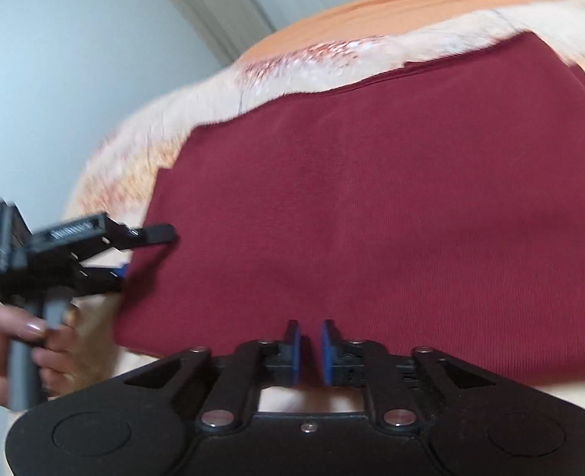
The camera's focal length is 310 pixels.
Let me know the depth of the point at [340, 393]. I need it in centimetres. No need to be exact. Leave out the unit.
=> 13
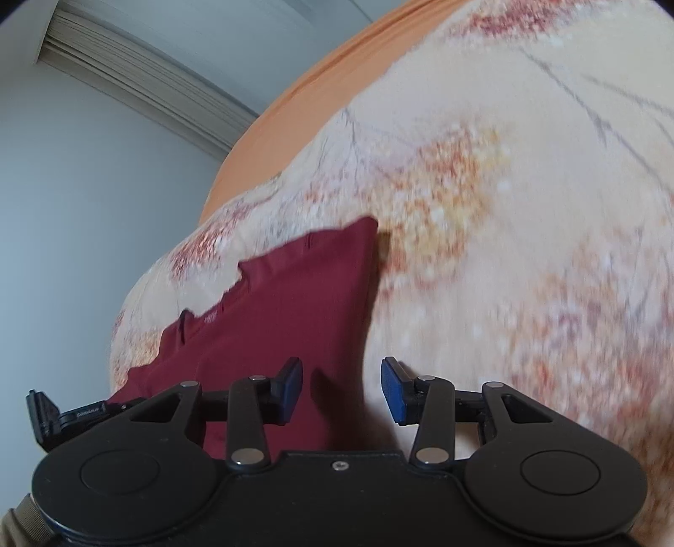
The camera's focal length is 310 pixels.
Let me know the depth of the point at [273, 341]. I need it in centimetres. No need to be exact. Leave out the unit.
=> 20
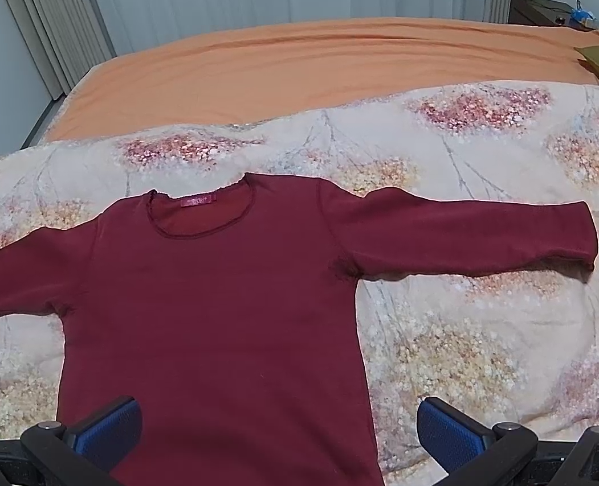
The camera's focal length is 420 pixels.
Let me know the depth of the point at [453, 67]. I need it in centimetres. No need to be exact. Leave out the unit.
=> 108
